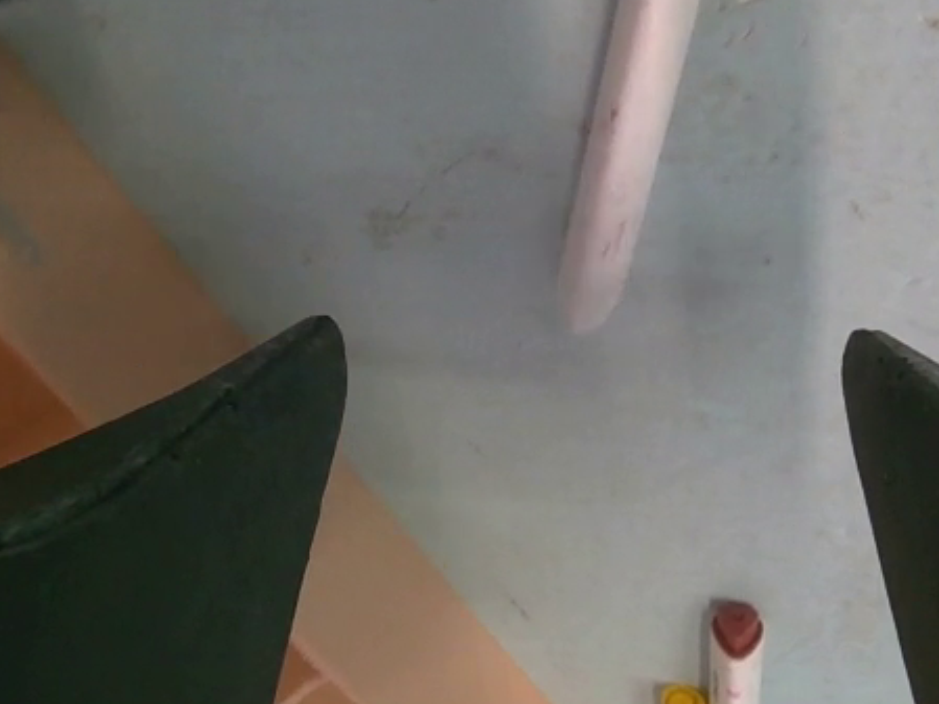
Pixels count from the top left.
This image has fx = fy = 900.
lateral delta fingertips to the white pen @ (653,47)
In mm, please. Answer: right by 11 millimeters
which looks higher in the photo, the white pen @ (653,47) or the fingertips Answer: the white pen @ (653,47)
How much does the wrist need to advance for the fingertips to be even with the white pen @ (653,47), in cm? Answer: around 3.9 centimeters
